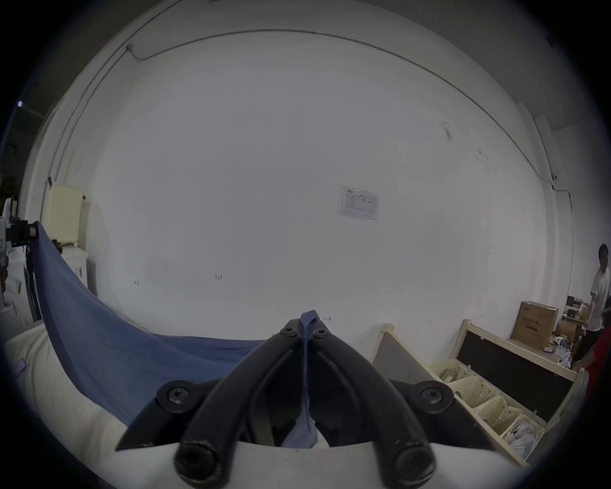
- At what distance from the camera does the spot at pixel (210, 246) appear?
- The camera sees the spot at pixel (210, 246) at a depth of 88.0 cm.
- For this image, determine the depth of the spot at pixel (224, 95).
- The z-distance from the camera to the spot at pixel (224, 95) is 86.1 cm.
- Checking: how far is the spot at pixel (402, 169) from my camera right now?
- From the viewpoint of this photo, the spot at pixel (402, 169) is 93.6 cm away.
- Camera distance of the spot at pixel (438, 278)?
- The distance from the camera to the spot at pixel (438, 278) is 96.8 cm.
- Please report the distance between the lens and the spot at pixel (429, 223).
- Seen from the camera, the spot at pixel (429, 223) lies at a depth of 95.7 cm.
- What's the distance to the spot at pixel (256, 272) from the camera position?
- The image puts the spot at pixel (256, 272) at a depth of 89.8 cm.
- Are the camera and the spot at pixel (368, 153) less than 210 cm apart? Answer yes or no.
- Yes.
